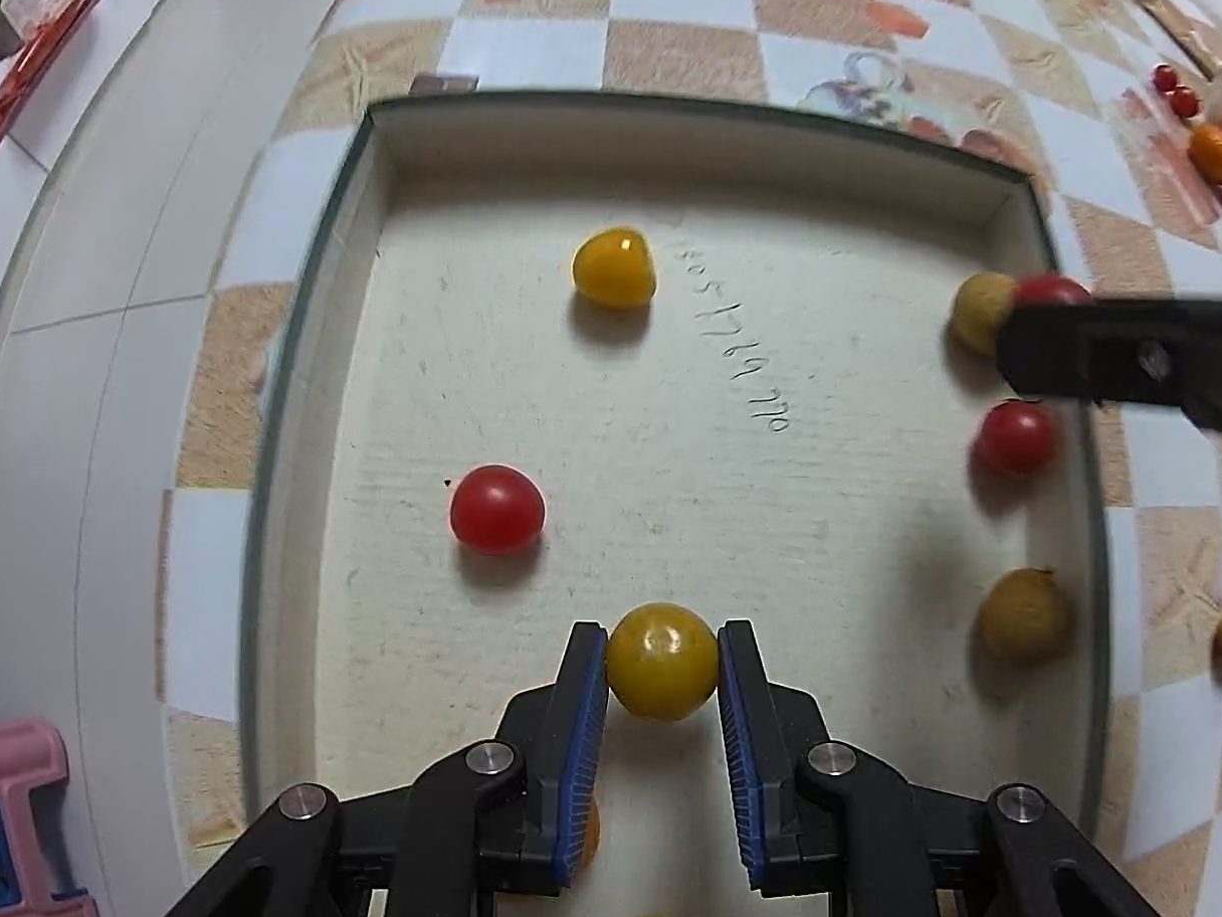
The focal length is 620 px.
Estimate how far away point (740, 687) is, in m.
0.097
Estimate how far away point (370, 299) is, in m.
0.164
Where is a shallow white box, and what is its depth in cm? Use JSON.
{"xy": [357, 194], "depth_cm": 14.8}
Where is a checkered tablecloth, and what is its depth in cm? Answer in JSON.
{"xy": [678, 44], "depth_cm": 20.2}
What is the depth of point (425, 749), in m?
0.139
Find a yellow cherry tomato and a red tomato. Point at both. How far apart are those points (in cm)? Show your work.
Yellow cherry tomato: pixel (662, 660), depth ~ 11.0 cm
Red tomato: pixel (496, 507), depth ~ 13.5 cm
Offset in the image plane ~ 4.6 cm
Depth offset = 13.5 - 11.0 = 2.5 cm
Straight-line distance = sqrt(offset in the image plane**2 + depth offset**2) = sqrt(4.6**2 + 2.5**2) = 5.2 cm
